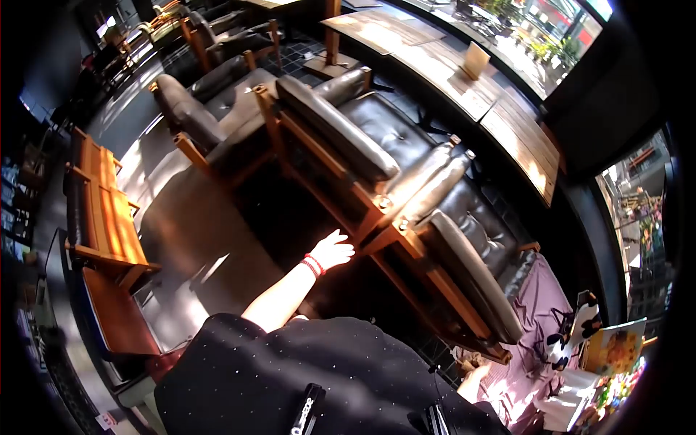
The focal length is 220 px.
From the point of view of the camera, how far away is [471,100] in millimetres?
984

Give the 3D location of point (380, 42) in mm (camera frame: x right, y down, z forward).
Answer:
(260, -1073, 1070)

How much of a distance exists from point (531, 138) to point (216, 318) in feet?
5.47

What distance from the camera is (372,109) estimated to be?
3.908ft

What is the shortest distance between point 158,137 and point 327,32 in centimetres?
191.6

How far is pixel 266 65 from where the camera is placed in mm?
1786

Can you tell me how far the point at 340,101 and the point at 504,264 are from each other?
1.29 meters

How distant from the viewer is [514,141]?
0.91m

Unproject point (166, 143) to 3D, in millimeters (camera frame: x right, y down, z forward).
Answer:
(-1778, -729, 1714)

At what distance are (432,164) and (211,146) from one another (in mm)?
990

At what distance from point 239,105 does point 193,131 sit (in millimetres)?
545

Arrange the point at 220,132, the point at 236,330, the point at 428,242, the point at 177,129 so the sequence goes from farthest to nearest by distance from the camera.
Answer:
the point at 220,132 → the point at 177,129 → the point at 428,242 → the point at 236,330

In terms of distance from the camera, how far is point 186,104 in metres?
0.66

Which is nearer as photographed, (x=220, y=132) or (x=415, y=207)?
(x=415, y=207)

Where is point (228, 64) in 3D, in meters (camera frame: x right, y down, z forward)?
(-0.699, -0.953, 1.051)

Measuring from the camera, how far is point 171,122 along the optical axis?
25.60 inches

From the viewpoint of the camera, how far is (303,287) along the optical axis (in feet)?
1.54

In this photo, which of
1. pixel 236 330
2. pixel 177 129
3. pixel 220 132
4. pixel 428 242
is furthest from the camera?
pixel 220 132

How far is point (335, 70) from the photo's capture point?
1748 mm

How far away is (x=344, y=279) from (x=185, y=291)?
1.11 m

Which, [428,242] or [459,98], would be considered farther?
[459,98]

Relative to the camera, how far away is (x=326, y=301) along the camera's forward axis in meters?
1.39

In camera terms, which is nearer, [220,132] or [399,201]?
[399,201]
